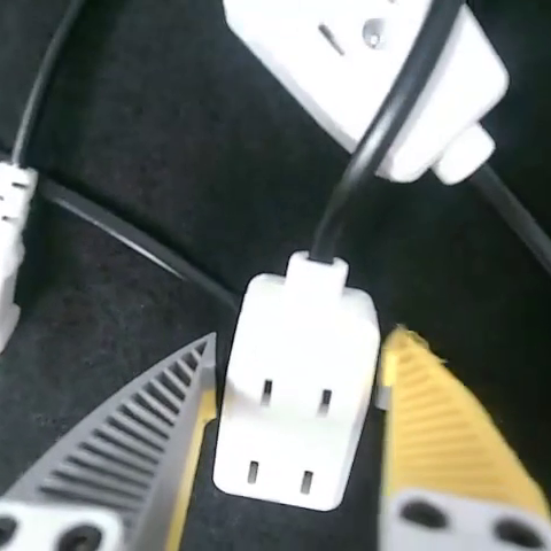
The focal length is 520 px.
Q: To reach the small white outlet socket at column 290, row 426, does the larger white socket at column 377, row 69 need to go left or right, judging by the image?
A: Left
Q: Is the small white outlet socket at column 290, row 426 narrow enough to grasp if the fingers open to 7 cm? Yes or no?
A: Yes
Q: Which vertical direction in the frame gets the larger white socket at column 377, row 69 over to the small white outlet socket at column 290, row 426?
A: Down
